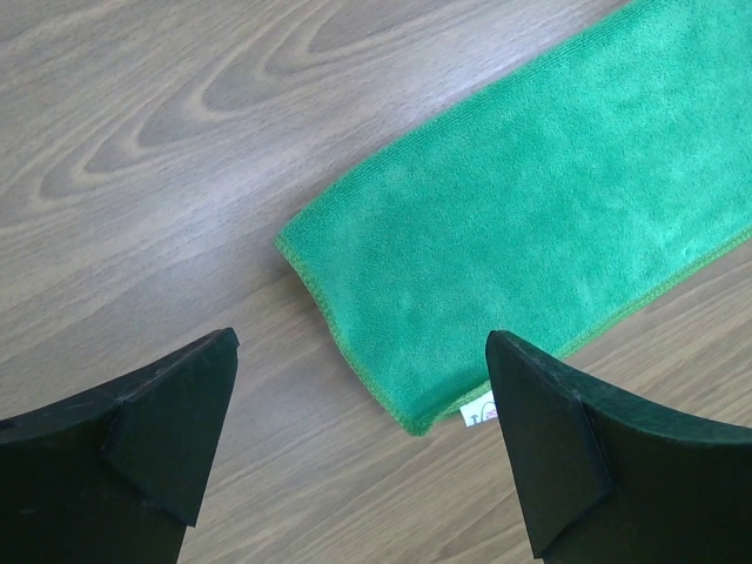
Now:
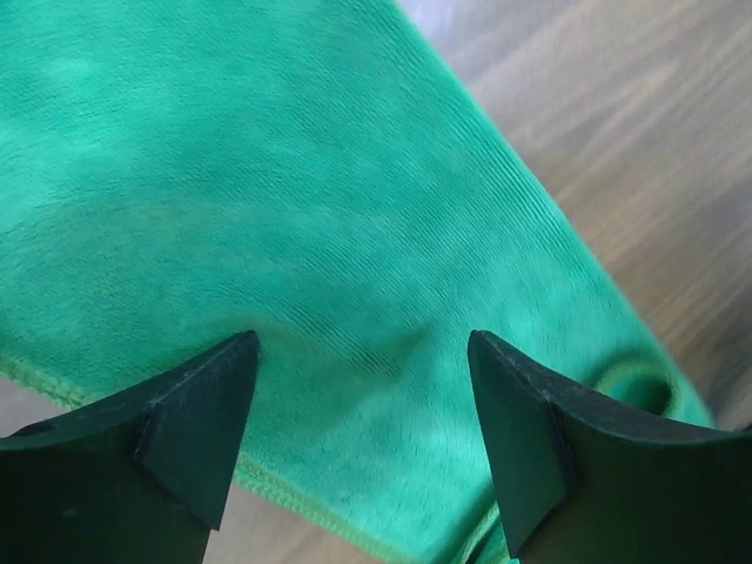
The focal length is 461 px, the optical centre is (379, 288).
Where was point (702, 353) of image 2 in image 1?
out of view
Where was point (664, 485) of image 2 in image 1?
on the gripper
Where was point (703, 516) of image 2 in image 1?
on the gripper
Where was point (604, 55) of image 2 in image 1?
out of view
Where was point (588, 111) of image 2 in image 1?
out of view
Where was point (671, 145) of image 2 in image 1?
out of view
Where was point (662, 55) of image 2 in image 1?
out of view
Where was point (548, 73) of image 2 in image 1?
out of view
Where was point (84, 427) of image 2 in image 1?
on the gripper
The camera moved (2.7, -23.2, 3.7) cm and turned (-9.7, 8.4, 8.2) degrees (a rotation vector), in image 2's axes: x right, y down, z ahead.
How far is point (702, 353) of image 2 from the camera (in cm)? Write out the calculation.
Same point in image 1: out of view, so can't triangulate
Estimated depth ≈ 23.3 cm
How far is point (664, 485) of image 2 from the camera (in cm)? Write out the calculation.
Same point in image 1: it moves with the camera, so can't triangulate
Estimated depth ≈ 5.0 cm
